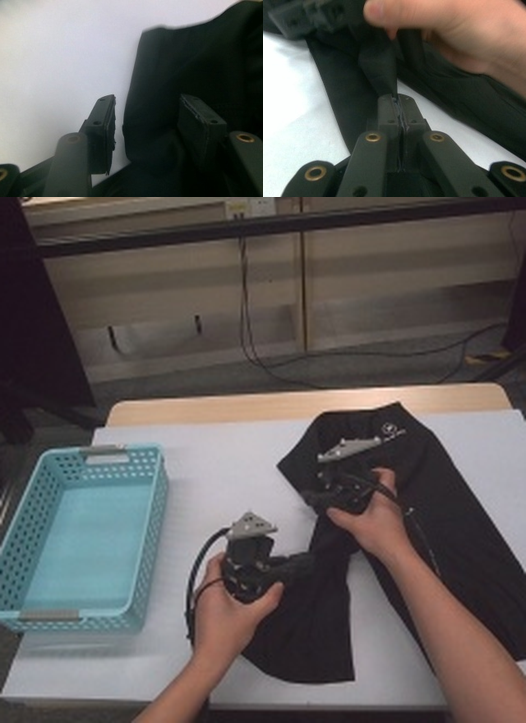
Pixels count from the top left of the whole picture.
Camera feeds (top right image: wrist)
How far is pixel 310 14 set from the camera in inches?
5.31

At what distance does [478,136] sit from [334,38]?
19.7cm

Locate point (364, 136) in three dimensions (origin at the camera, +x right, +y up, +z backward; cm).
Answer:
(-1.2, -1.6, -7.2)

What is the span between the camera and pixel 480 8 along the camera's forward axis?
0.420 ft

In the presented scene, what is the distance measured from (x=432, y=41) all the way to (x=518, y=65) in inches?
2.90

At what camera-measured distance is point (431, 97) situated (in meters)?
0.218

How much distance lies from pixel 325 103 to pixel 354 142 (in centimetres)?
5.0

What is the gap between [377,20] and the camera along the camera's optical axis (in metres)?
0.127

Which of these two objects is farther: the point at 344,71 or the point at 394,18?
the point at 344,71

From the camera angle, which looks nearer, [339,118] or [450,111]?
[339,118]

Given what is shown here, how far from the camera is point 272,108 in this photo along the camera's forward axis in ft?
0.441

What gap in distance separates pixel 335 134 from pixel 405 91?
98mm

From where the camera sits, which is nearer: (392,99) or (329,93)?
(392,99)

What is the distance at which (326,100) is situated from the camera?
0.524 feet

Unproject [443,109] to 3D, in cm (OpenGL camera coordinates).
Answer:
(5.8, -1.3, -21.9)

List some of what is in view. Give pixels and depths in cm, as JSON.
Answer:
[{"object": "pinched cloth", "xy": [379, 70], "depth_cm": 15.6}]

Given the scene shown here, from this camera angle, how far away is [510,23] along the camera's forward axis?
0.437 ft

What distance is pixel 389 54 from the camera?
0.539 feet
